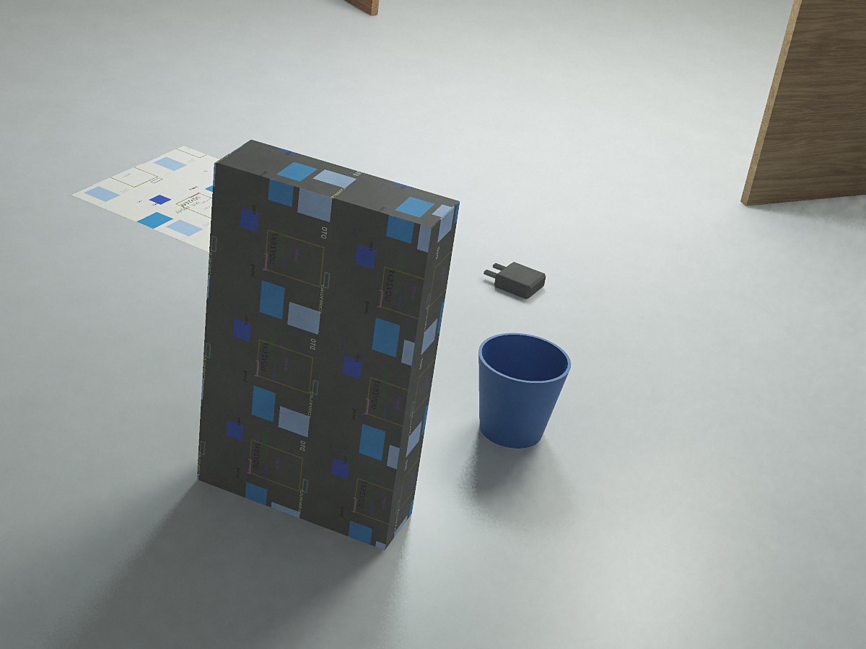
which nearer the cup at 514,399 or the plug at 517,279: cup
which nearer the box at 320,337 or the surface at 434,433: box at 320,337
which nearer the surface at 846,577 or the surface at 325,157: surface at 846,577
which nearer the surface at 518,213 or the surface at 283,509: surface at 283,509
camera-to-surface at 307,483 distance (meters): 1.2
